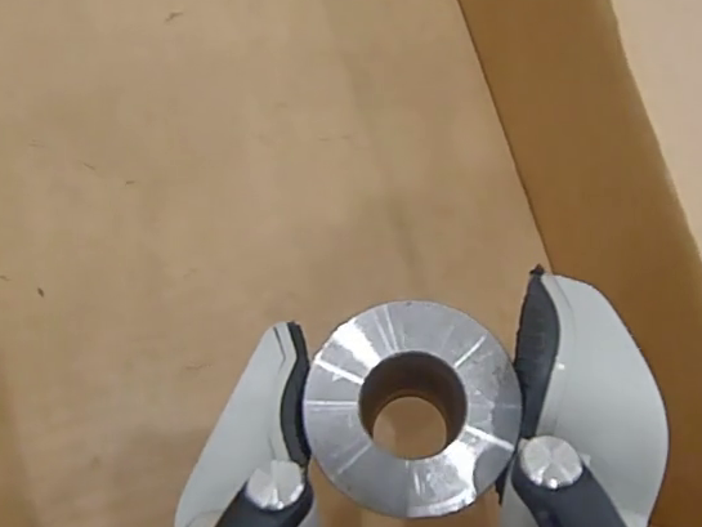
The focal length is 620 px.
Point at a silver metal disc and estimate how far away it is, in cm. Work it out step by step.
Pixel: (407, 349)
Edge pixels: (412, 302), (412, 517)
Apparent span = 517 - 302 = 215 px
Real span ≈ 3.8 cm
Distance = focal length × real span / apparent span = 620 × 3.8 / 215 = 11.0 cm
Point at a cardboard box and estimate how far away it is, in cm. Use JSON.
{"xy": [28, 89], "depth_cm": 18.8}
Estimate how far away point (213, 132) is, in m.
0.194
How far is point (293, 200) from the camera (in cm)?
19.4
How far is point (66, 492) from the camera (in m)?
0.173
